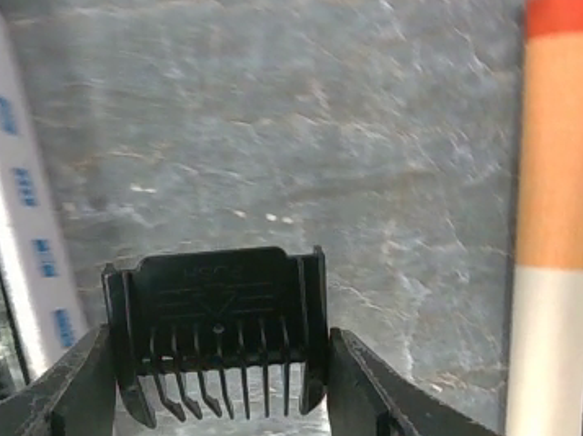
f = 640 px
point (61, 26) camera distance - 28.2 centimeters
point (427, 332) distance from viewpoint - 27.9 centimeters
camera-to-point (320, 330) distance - 14.4 centimeters
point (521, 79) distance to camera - 28.7 centimeters
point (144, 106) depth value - 28.1 centimeters
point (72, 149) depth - 27.9 centimeters
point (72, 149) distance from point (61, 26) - 5.5 centimeters
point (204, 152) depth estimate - 28.1 centimeters
